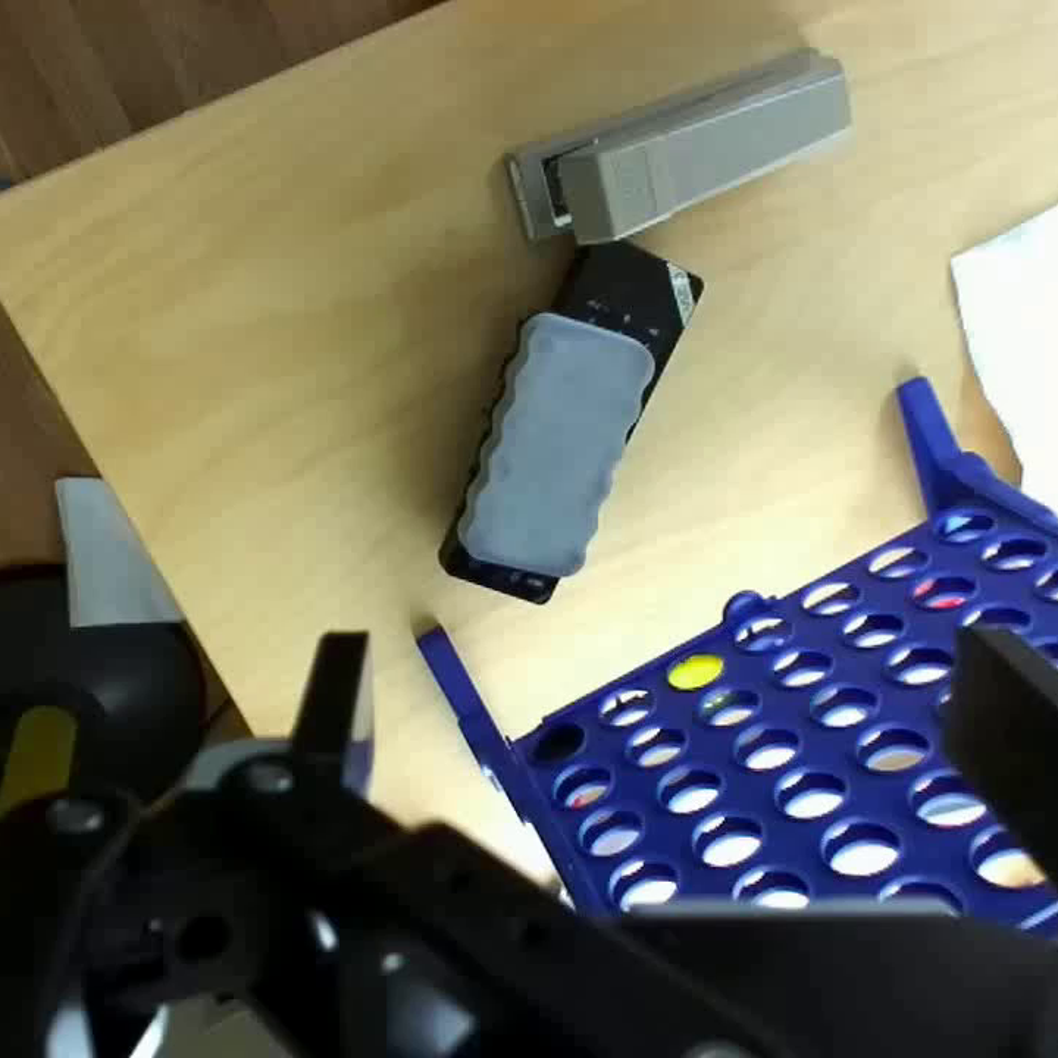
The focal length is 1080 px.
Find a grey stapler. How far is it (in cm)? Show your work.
Position in the image: (691, 146)
Opposite edges: (517, 212), (848, 97)
Apparent size = sqrt((848 - 517)^2 + (212 - 97)^2) = 350 px
Actual size ≈ 13.6 cm
Distance = focal length * actual size / apparent size = 1080 * 13.6 / 350 = 42.0 cm
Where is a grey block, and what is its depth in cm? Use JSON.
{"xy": [559, 443], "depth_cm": 43.9}
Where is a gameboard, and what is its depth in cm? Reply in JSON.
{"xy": [804, 735], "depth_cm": 41.5}
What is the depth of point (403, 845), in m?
0.096
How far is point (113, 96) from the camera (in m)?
1.062
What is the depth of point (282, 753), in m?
0.120
